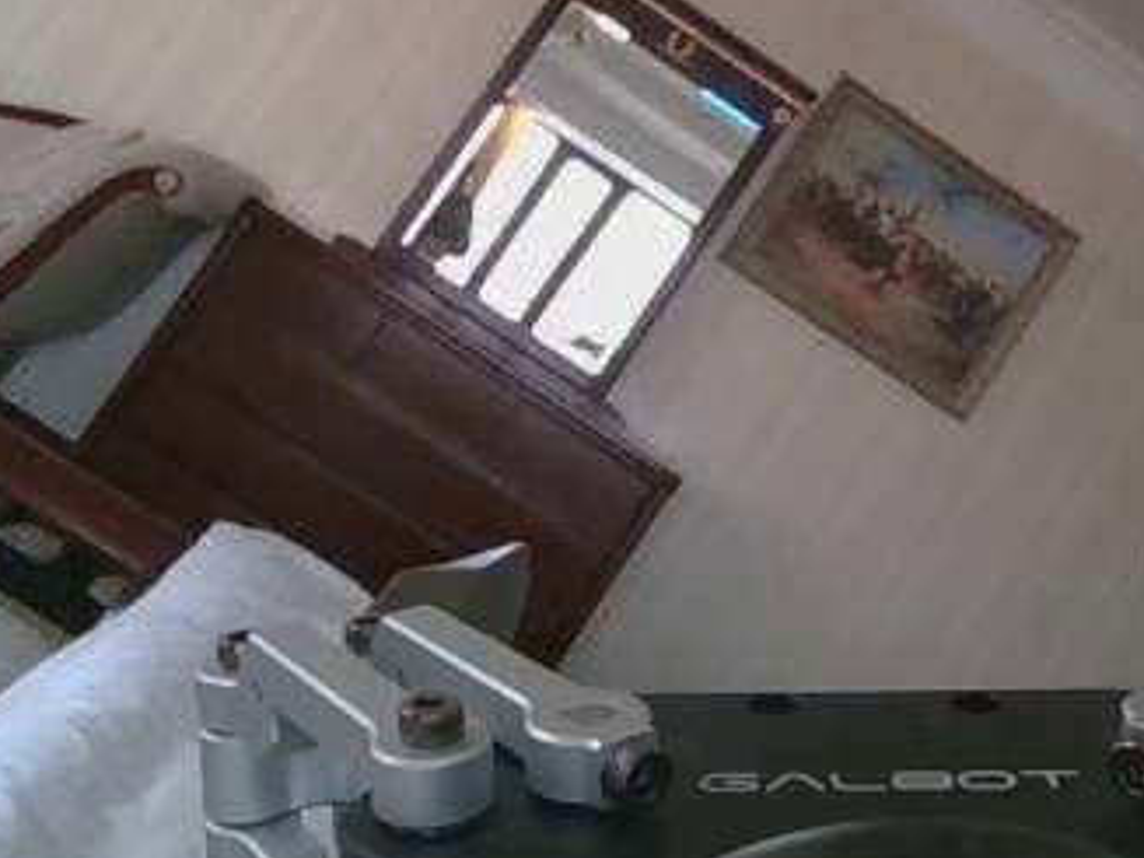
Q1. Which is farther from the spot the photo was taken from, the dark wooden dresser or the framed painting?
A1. framed painting

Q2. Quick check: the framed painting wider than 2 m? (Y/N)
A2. N

